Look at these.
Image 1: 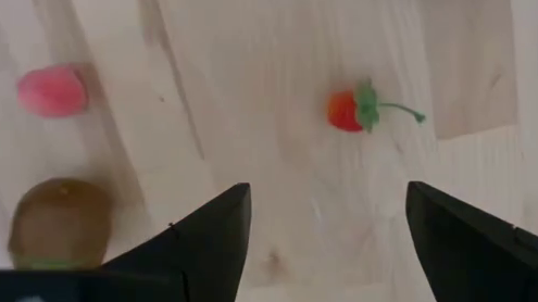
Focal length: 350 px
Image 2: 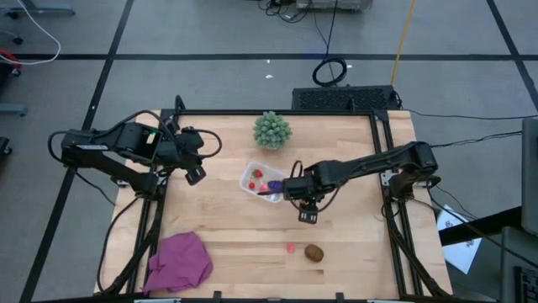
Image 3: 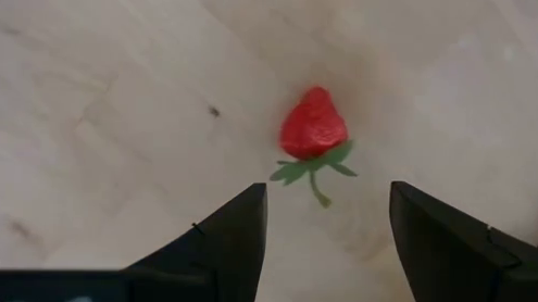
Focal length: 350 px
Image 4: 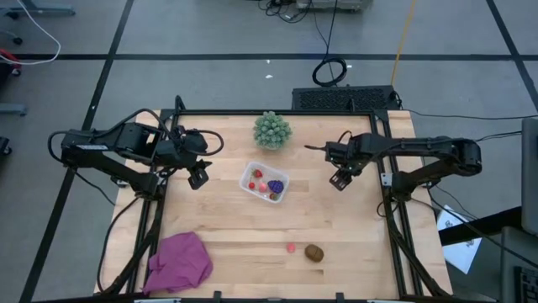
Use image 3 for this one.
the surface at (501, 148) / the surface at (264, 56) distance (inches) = 5.5
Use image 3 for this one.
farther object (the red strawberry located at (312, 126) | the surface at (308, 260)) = surface at (308, 260)
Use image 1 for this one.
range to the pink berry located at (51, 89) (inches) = 7.7
